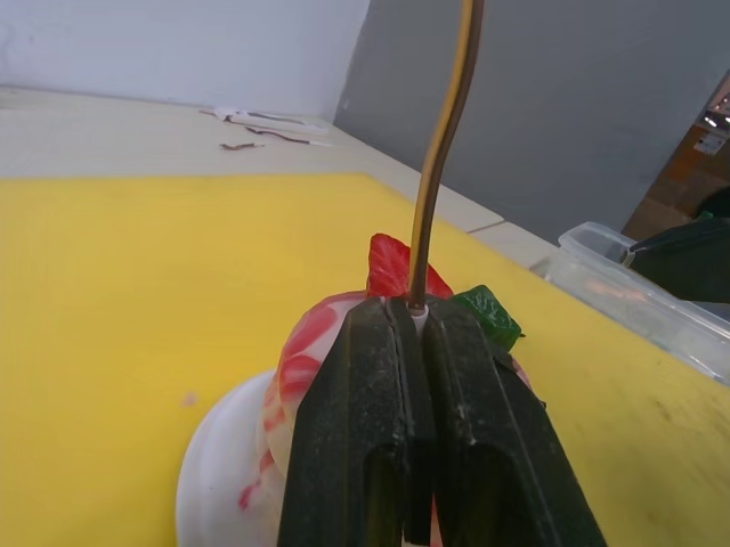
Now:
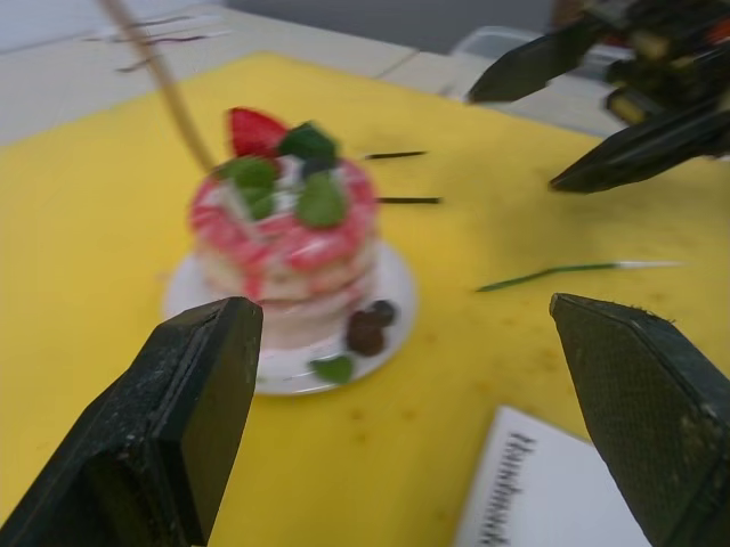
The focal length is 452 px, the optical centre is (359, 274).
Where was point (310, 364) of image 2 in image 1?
out of view
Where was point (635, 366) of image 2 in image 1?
on the gripper
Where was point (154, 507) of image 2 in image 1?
on the gripper
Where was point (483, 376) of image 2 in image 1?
out of view
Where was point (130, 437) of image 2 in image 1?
on the gripper
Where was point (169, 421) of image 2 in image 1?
on the gripper
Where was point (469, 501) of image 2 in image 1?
out of view
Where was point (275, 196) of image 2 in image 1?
hidden
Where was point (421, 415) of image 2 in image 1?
out of view
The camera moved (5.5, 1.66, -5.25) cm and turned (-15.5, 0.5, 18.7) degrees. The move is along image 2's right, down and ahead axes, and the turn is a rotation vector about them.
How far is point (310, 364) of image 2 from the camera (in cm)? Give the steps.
Match in image 1: out of view, so can't triangulate
Estimated depth ≈ 18.3 cm
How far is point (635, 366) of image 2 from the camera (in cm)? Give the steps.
Match in image 1: it moves with the camera, so can't triangulate
Estimated depth ≈ 7.1 cm
